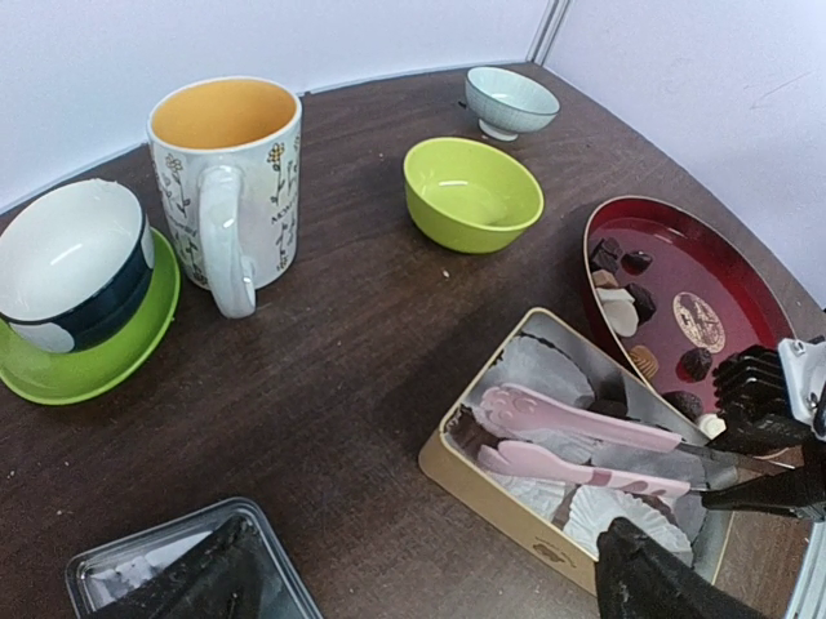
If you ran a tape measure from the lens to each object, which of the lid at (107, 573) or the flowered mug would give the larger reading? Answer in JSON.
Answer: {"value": "the flowered mug"}
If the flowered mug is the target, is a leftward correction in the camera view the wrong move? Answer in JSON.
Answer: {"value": "no"}
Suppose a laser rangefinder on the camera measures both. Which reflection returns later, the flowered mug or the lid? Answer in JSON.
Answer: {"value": "the flowered mug"}
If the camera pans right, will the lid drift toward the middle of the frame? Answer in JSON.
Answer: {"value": "no"}
